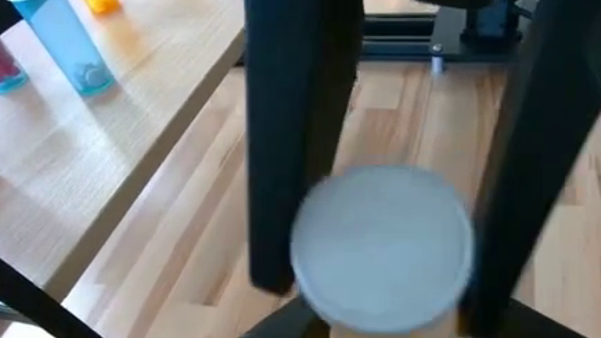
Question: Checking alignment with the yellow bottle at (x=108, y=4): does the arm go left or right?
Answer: Looks like left.

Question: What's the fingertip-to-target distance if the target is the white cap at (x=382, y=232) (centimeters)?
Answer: About 4.7 centimeters.

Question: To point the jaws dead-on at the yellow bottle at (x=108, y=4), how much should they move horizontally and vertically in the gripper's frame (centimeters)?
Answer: Go 20.3 centimeters to the left and 10.0 centimeters up.

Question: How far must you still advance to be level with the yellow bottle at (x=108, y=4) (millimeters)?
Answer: The yellow bottle at (x=108, y=4) is 268 millimeters ahead.

